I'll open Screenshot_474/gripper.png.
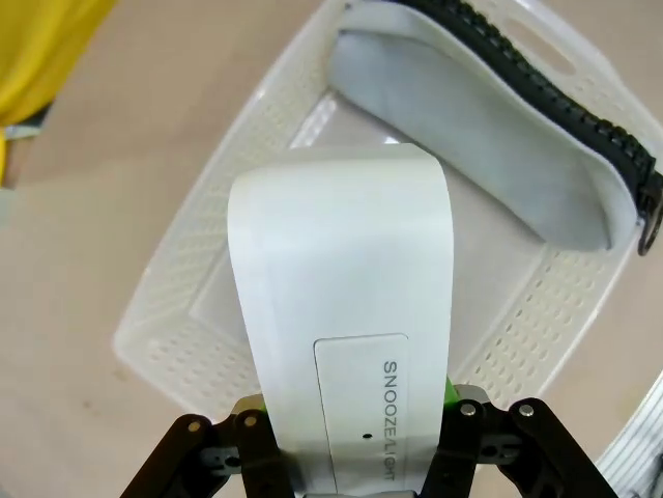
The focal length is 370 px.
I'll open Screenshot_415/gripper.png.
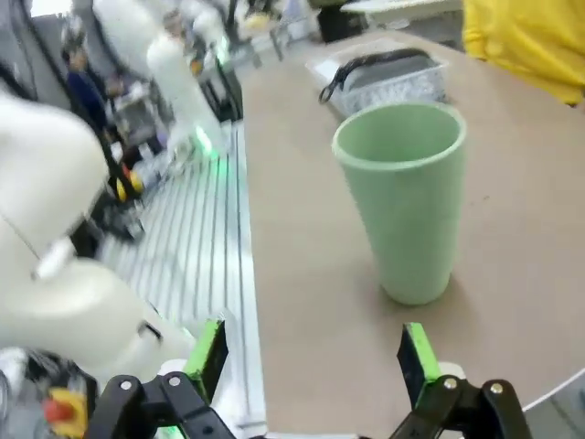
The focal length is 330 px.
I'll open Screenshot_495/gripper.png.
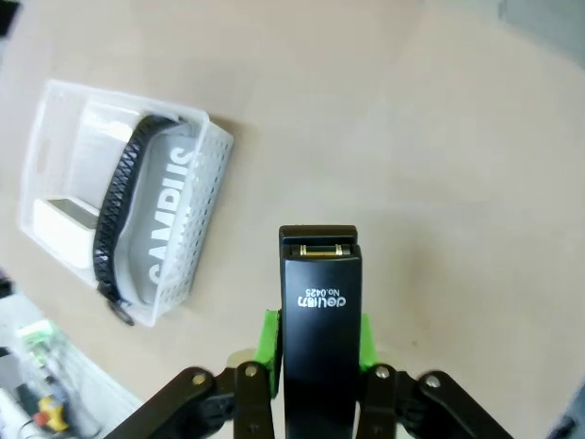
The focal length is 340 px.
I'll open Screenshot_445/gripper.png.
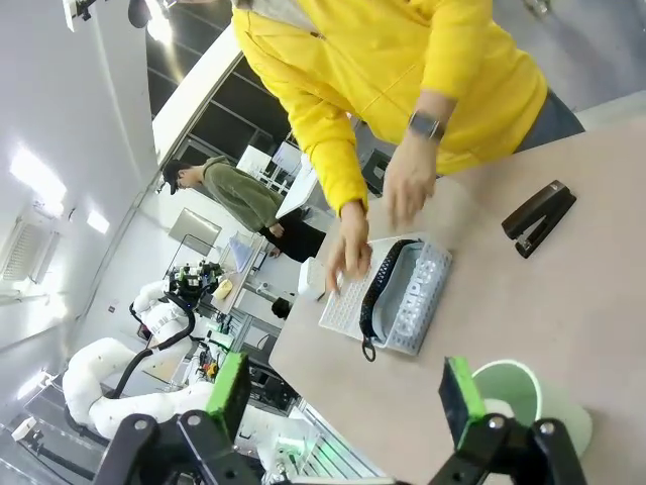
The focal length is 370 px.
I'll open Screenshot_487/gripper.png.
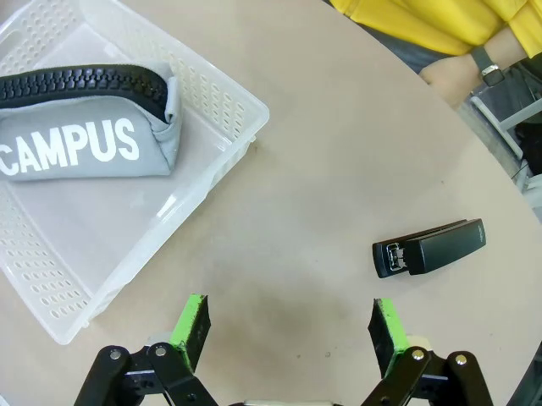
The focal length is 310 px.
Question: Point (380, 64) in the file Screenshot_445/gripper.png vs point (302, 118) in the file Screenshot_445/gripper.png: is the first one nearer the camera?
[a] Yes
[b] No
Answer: [a]

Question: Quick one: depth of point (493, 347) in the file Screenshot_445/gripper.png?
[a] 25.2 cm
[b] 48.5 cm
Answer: [b]

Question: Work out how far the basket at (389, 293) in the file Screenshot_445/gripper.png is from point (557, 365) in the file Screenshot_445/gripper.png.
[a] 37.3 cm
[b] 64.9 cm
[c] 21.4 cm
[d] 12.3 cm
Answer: [a]

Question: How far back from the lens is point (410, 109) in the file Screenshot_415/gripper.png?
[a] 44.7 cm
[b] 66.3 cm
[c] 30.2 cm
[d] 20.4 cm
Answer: [d]

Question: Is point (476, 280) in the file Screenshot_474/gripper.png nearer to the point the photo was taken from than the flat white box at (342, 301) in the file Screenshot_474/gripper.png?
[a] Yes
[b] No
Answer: [b]

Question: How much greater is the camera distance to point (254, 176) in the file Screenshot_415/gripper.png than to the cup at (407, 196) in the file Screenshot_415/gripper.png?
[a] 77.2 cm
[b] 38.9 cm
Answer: [b]

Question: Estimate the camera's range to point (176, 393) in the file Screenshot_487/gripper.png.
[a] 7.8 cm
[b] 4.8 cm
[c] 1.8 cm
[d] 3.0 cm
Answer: [a]

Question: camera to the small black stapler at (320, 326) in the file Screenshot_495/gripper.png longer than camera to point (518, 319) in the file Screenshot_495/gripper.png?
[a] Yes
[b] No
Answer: [b]

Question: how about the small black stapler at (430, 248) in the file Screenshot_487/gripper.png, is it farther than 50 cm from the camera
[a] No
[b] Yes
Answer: [a]

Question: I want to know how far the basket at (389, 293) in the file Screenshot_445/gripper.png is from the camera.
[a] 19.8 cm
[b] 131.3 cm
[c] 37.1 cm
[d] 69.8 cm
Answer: [d]

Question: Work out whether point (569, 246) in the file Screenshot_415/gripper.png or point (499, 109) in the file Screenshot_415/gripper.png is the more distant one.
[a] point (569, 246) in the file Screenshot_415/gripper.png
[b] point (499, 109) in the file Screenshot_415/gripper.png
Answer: [b]

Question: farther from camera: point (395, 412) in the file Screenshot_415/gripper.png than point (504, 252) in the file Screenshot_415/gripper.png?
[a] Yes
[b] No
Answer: [b]

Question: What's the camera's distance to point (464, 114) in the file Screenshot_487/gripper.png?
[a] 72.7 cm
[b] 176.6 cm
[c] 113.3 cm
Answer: [c]

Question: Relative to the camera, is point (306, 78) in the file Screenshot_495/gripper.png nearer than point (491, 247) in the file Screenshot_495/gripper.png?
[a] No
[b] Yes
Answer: [a]

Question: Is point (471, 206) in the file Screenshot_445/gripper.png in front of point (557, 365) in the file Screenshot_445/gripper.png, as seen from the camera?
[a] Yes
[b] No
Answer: [b]

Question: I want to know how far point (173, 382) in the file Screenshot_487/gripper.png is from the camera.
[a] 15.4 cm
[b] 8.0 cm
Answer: [b]

